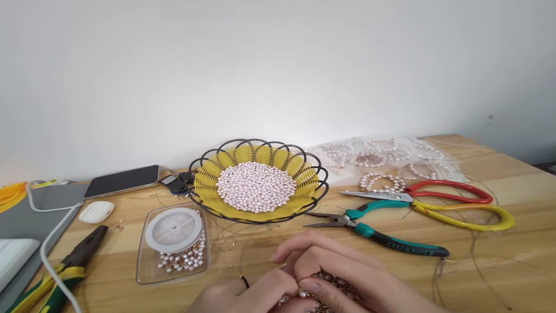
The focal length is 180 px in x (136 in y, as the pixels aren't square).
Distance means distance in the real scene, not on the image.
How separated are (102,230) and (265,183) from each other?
0.279m

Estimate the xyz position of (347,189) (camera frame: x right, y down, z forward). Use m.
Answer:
(0.114, 0.076, 0.343)

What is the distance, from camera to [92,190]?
294 mm

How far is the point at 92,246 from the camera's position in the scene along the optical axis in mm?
199

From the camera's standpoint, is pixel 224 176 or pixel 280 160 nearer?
pixel 224 176

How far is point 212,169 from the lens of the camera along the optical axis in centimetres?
31.5

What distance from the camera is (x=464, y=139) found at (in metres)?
0.488

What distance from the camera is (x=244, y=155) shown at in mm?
358

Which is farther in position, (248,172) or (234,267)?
(248,172)

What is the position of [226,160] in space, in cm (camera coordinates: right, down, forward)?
(-10.1, 1.0, 34.6)

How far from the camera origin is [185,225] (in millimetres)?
241

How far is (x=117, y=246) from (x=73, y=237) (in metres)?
0.096

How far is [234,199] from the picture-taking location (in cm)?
27.8

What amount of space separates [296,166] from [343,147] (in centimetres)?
13.8

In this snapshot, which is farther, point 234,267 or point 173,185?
point 173,185

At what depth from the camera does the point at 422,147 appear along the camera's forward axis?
0.428m

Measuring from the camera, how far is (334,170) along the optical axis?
0.379 metres

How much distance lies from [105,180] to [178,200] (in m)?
0.189

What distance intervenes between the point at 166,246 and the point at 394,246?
290 millimetres

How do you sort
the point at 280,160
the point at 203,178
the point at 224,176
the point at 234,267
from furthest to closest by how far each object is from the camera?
the point at 280,160, the point at 224,176, the point at 203,178, the point at 234,267

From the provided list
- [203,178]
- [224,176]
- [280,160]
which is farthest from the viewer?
[280,160]

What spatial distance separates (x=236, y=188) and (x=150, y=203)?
0.167 metres

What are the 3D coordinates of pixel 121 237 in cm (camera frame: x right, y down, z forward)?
(-24.5, 17.2, 22.8)
